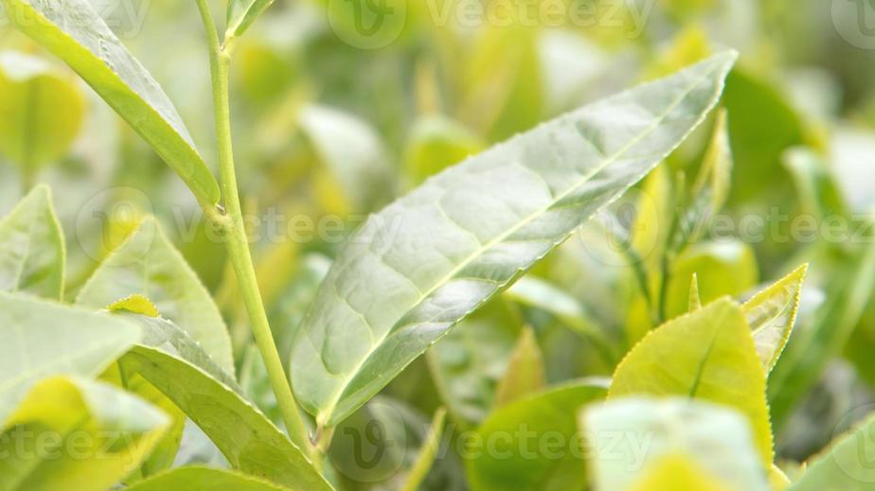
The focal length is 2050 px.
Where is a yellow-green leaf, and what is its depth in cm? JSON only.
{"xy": [80, 43], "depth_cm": 22.0}
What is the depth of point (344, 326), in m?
0.239
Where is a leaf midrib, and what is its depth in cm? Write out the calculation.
Pixel: (503, 238)
Opposite edges: (319, 413), (708, 72)
Size in pixels = sqrt((708 - 319)^2 + (413 - 72)^2) = 517 px
Real size: about 5.9 cm
Distance from the camera = focal length * real size / size in pixels = 2050 * 5.9 / 517 = 23.4 cm
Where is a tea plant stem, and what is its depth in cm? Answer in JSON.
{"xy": [240, 232], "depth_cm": 22.9}
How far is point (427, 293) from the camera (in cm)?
23.8
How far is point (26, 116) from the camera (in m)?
0.305
